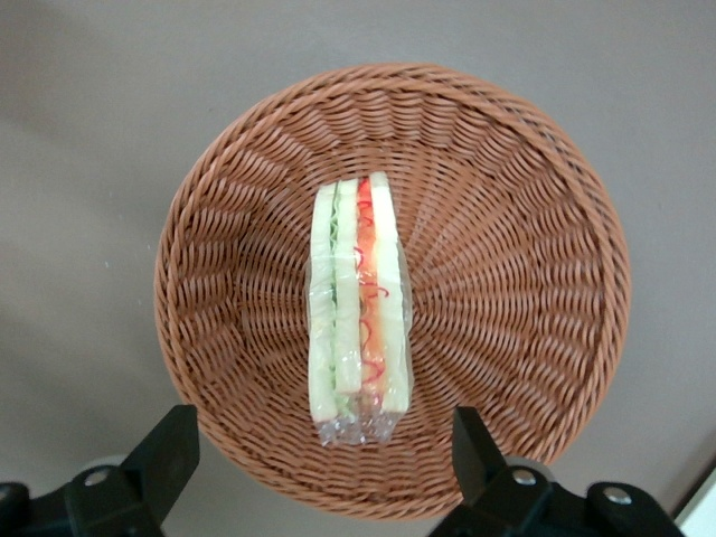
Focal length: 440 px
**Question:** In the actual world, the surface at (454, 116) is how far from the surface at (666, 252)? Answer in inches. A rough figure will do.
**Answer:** Approximately 7 inches.

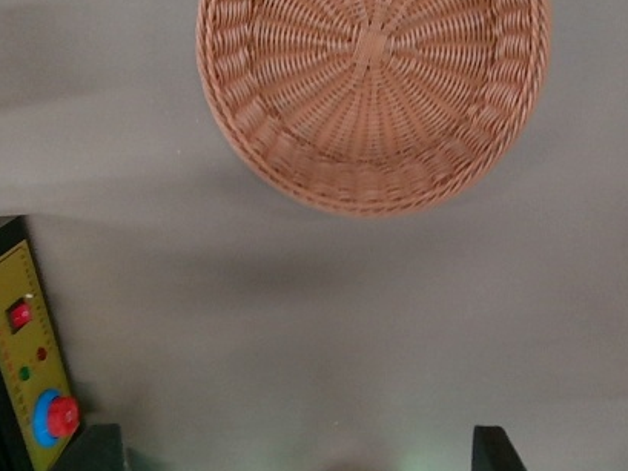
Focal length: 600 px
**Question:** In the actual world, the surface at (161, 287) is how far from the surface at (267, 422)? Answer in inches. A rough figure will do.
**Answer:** Approximately 8 inches.

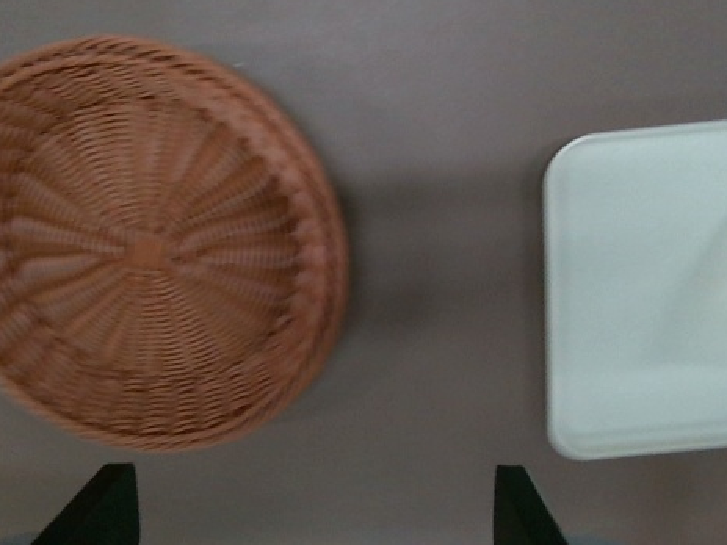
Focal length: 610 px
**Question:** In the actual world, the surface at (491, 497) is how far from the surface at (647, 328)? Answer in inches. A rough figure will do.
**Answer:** Approximately 8 inches.

